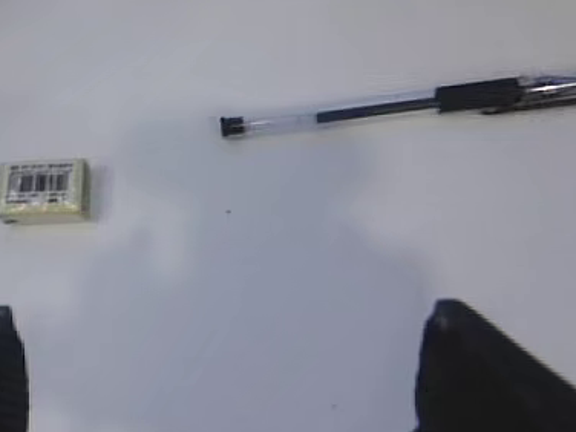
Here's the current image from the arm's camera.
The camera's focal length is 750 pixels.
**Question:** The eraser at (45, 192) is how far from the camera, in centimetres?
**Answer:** approximately 26.9 centimetres

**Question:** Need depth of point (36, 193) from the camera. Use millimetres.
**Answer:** approximately 269 millimetres

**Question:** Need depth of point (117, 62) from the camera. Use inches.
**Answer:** approximately 11.8 inches

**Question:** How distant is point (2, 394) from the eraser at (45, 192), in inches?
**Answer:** approximately 6.8 inches

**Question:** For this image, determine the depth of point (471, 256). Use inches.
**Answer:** approximately 10.7 inches

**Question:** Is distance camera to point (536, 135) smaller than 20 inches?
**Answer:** yes

